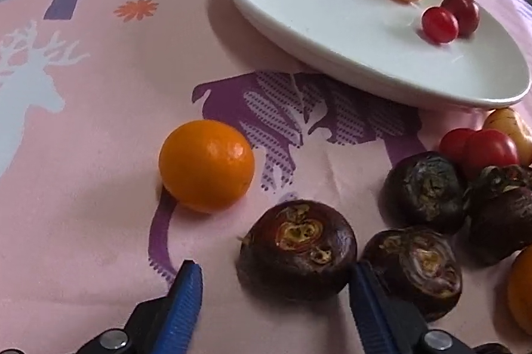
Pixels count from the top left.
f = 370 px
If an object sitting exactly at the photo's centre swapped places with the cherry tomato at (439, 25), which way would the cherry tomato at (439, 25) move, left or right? left
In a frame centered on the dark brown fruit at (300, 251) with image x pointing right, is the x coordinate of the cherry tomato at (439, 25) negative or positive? positive
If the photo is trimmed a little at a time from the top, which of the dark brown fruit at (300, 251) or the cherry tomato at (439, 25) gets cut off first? the cherry tomato
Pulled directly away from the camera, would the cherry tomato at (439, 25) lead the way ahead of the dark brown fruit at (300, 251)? yes
